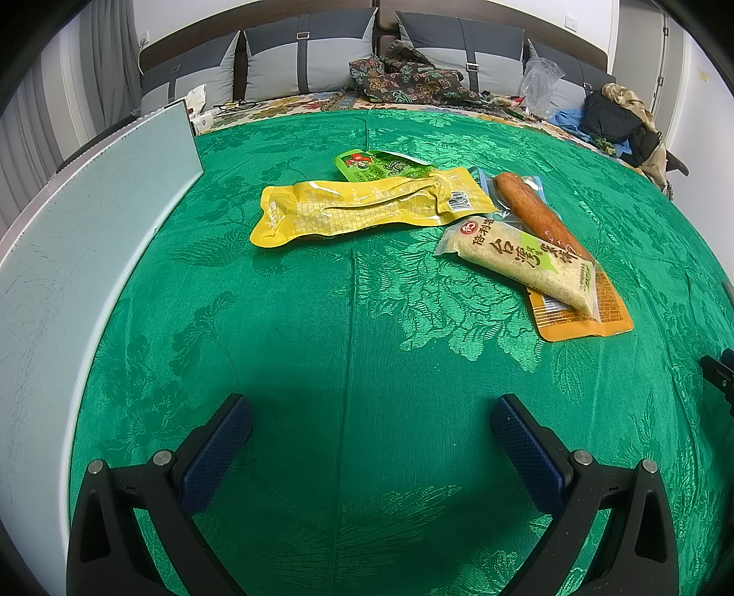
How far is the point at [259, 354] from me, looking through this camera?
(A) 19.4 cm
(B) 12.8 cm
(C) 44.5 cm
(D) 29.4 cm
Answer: (B)
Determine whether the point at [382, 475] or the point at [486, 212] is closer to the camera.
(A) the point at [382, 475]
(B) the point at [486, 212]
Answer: (A)
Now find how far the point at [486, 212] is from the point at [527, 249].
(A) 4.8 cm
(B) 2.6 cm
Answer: (A)
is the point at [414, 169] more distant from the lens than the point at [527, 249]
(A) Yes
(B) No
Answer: (A)
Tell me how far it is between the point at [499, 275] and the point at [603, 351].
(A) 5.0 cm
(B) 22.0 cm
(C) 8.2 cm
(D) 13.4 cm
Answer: (C)
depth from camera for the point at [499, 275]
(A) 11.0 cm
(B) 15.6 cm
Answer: (B)
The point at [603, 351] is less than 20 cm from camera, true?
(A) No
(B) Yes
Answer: (B)
